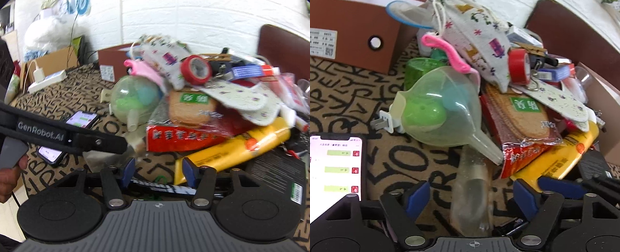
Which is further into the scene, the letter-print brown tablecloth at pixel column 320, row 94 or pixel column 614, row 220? letter-print brown tablecloth at pixel column 320, row 94
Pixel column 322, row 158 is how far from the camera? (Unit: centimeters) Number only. 14.9
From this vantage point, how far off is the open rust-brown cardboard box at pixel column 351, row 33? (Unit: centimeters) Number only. 24.1
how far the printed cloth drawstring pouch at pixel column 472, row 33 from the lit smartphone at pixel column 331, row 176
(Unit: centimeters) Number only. 20.2
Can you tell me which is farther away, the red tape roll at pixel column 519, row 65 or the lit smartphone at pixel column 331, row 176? red tape roll
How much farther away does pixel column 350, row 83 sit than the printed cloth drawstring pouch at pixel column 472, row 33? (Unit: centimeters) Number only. 4.7
